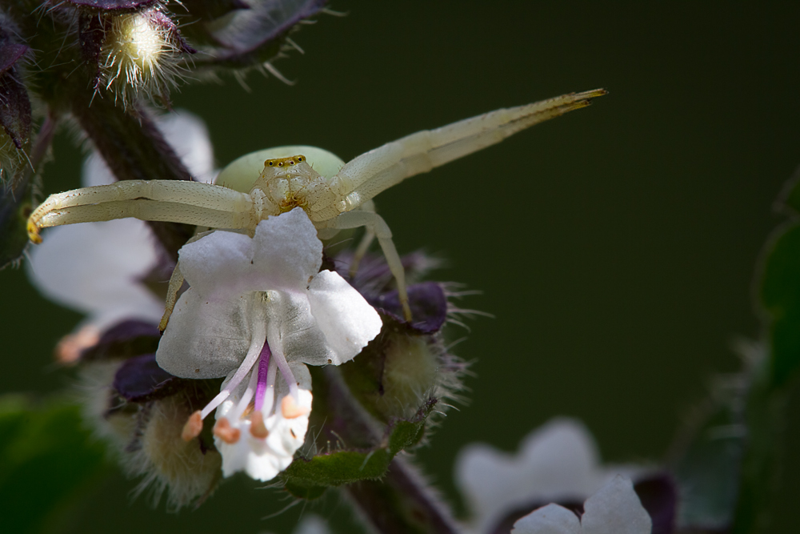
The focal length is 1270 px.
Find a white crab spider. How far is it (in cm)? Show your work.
Pixel: (300, 185)
Endpoints: (28, 233), (604, 93)
Size in pixels = sqrt((604 - 28)^2 + (233 - 93)^2) = 593 px
Actual size ≈ 2.1 cm
Distance = focal length * actual size / size in pixels = 1270 * 2.1 / 593 = 4.5 cm
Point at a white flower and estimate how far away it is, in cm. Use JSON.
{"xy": [262, 335], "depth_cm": 4.2}
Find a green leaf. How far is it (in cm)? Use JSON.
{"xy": [354, 459], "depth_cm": 4.2}
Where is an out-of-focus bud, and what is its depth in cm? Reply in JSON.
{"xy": [149, 416], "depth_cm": 4.7}
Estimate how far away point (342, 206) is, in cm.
4.6
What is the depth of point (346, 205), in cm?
4.6
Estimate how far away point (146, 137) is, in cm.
4.7
